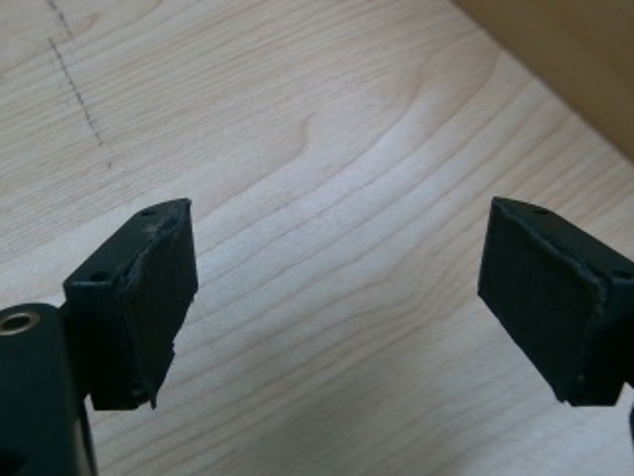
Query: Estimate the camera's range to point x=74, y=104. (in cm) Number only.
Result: 16.0
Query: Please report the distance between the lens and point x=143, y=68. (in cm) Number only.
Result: 16.8
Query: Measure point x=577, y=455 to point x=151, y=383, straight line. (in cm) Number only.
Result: 10.9
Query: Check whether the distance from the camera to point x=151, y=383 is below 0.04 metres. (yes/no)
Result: no
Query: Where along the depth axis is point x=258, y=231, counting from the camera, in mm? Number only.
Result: 139
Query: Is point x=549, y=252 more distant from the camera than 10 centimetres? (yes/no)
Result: no
